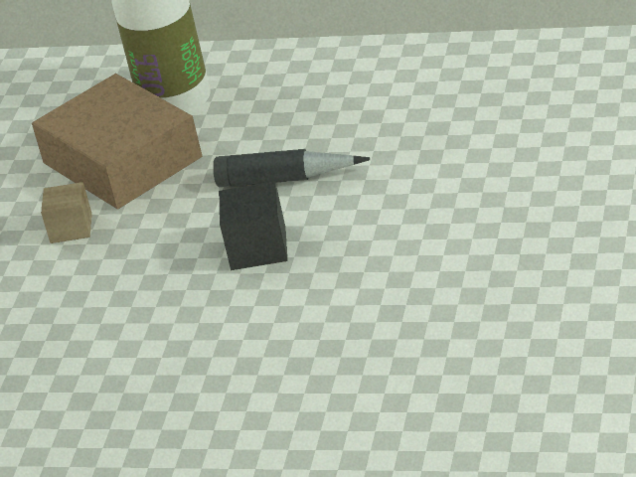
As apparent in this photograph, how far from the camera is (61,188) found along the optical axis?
130.8 centimetres

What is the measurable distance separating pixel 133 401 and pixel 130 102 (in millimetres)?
237

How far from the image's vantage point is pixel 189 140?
52.67 inches

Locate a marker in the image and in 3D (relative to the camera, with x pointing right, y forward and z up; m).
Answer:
(277,166), at (-0.023, 1.305, 0.041)

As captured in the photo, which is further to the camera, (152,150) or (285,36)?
(285,36)

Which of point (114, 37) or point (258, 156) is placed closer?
point (258, 156)

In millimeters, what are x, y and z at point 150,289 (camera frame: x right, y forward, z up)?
(-92, 1257, -28)

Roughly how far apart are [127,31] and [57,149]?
83 mm

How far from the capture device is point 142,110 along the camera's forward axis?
4.409ft

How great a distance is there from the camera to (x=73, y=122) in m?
1.346

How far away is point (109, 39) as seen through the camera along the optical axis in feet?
5.810

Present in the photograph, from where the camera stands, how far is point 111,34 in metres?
1.768

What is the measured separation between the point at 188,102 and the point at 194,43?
37 millimetres

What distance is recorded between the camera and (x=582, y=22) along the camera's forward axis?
1680mm

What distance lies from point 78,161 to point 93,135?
18 millimetres

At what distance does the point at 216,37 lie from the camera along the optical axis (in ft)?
5.744

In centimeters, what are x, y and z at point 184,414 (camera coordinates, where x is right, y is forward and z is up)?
(-6.8, 116.9, -9.0)

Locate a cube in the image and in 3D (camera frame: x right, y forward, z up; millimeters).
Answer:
(67, 213), at (-142, 1294, 14)

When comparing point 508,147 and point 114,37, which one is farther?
point 114,37
